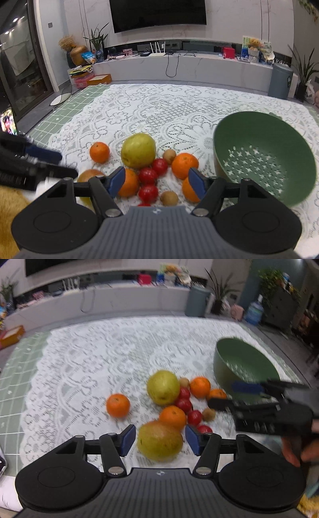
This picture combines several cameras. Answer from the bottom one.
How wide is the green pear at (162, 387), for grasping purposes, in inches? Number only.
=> 2.4
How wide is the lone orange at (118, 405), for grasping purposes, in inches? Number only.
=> 1.7
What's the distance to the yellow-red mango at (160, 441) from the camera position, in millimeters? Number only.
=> 191
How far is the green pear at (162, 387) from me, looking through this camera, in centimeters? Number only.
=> 25.5
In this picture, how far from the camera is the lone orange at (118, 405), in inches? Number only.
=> 9.6
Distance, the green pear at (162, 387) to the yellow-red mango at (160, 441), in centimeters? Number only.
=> 9.7
